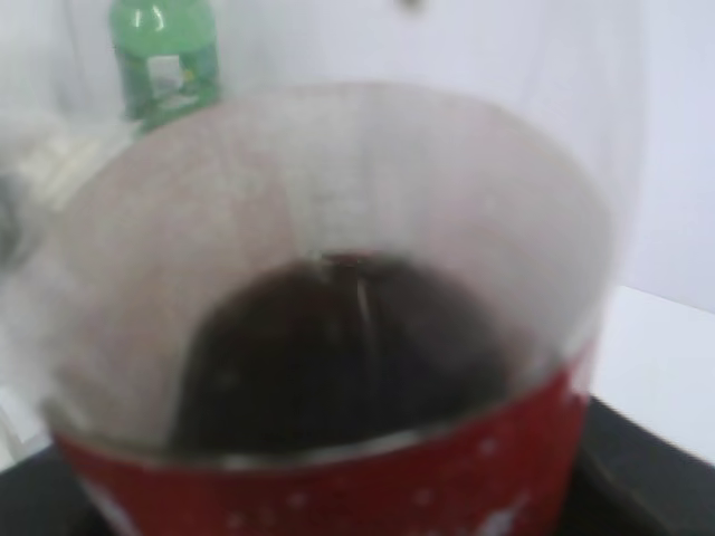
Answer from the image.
Question: Is pixel (107,511) more than 80mm from where the picture was taken? True or false?
Answer: false

Question: Is pixel (675,322) more than 180mm from where the picture was taken? True or false?
Answer: true

Question: Is pixel (619,283) more than 200mm from where the picture was taken? True or false?
Answer: true

Question: Is pixel (592,380) more than 100mm from where the picture was taken? True or false?
Answer: true

Question: Is pixel (9,490) more than 29mm from where the picture was taken? True or false?
Answer: true

Question: Is pixel (566,413) more than 50mm from where the picture was taken? True or false?
Answer: true

Question: What's the distance from my viewpoint to pixel (629,315)?
Answer: Roughly 366mm from the viewpoint.

Question: Give an estimate of the distance between pixel (675,322) and pixel (9,490).
Answer: About 389mm apart.

